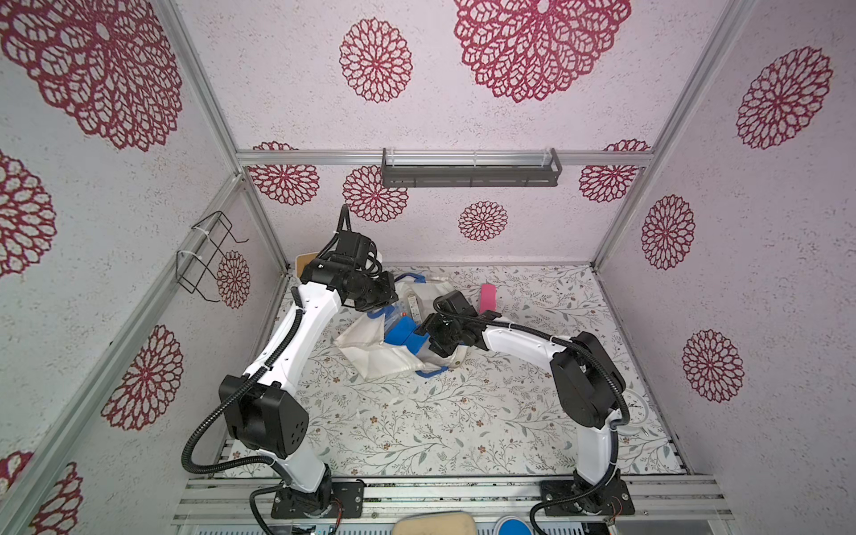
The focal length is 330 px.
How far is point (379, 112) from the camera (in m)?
0.869
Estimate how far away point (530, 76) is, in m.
0.807
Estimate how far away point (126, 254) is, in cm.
62.3
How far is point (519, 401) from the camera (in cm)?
91.5
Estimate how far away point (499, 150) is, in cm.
94.7
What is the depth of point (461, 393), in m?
0.929
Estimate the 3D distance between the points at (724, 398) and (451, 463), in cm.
64.8
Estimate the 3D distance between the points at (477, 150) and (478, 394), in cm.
69.0
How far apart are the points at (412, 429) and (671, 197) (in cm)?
95.0
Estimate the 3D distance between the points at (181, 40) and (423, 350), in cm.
91.9
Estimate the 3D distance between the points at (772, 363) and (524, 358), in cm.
50.4
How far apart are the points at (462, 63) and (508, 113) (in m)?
0.172
